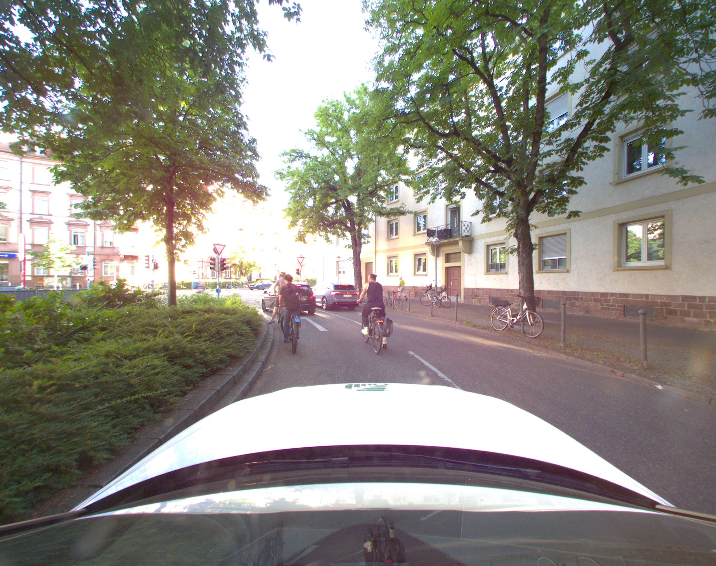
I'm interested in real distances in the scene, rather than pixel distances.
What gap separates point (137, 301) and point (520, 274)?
12.6m

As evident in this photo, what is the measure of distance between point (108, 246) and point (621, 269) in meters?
49.0

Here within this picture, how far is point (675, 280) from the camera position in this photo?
799 cm

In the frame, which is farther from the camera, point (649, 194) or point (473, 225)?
point (473, 225)

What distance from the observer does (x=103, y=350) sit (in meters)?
3.17

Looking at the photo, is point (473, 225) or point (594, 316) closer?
point (594, 316)

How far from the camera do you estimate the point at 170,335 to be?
4422 millimetres

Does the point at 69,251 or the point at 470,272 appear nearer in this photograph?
the point at 470,272

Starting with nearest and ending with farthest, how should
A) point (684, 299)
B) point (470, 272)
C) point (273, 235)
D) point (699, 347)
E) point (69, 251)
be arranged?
1. point (699, 347)
2. point (684, 299)
3. point (470, 272)
4. point (69, 251)
5. point (273, 235)

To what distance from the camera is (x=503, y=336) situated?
737cm

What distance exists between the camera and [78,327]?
4668 mm

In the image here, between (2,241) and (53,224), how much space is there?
4939mm

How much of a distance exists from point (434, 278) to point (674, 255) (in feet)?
37.8

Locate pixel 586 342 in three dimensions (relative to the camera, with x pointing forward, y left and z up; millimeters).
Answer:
(6346, -5300, -1437)

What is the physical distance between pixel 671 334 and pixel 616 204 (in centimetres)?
483

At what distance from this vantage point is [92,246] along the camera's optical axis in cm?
3424

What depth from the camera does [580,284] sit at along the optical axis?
35.0 feet

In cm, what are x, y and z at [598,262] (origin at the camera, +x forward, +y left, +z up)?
(1006, -885, 70)

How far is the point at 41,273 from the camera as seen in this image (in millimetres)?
32755

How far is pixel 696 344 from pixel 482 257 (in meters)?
9.81

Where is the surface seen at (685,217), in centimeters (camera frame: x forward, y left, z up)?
(780, -940, 184)

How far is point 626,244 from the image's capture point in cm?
957

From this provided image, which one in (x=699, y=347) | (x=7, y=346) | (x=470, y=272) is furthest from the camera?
(x=470, y=272)
